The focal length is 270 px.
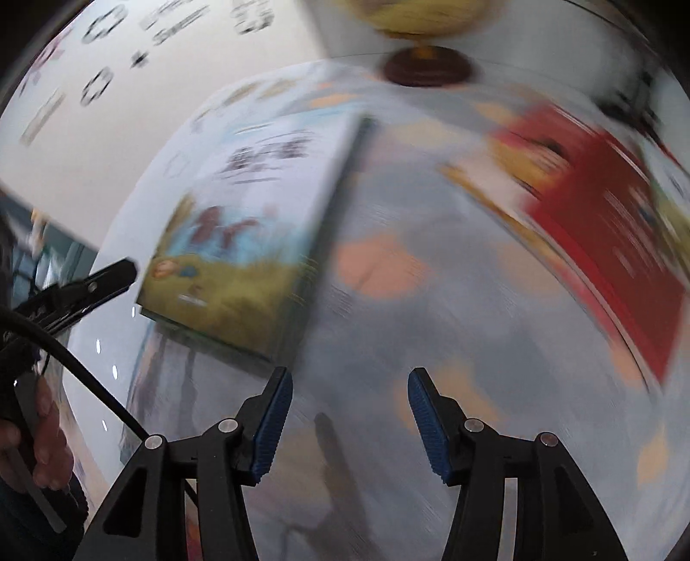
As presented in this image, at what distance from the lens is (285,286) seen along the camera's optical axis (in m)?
0.153

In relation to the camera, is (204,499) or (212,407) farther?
(212,407)

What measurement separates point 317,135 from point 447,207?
12.3 centimetres

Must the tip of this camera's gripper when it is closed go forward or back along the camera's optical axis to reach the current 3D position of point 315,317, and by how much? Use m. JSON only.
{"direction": "forward", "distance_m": 0.024}

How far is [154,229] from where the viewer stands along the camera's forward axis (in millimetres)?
261

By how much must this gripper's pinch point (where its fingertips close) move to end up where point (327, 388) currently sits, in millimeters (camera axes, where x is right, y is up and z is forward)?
(-12, -10, 9)

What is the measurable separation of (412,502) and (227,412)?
0.123 metres

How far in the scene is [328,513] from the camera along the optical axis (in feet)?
0.372

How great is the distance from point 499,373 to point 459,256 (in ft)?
0.224

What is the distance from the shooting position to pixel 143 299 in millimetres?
183

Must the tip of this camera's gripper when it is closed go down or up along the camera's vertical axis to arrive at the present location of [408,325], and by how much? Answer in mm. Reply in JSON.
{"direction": "up", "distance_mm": 24}

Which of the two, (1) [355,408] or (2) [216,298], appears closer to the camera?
(1) [355,408]

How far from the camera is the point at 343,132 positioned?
18.5 centimetres

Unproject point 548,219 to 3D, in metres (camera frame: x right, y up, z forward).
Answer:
(0.127, 0.051, 0.127)

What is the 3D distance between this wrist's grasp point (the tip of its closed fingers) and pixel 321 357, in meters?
0.022

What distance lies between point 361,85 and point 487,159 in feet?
0.654

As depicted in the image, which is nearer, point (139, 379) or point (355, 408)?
point (355, 408)

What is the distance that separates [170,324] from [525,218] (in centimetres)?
26.1

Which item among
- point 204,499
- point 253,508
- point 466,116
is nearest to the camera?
point 204,499

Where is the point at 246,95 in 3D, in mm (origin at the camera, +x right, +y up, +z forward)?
(-181, 372, 349)

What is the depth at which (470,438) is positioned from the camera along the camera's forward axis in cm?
6.7

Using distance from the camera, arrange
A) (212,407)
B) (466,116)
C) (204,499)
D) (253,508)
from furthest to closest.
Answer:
1. (466,116)
2. (212,407)
3. (253,508)
4. (204,499)

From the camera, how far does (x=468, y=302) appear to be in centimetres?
13.3

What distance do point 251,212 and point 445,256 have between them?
134mm

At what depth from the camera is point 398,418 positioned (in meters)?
0.124

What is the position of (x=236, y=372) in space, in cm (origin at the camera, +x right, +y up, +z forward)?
(-7.0, -4.5, 15.5)

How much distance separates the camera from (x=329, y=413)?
0.133m
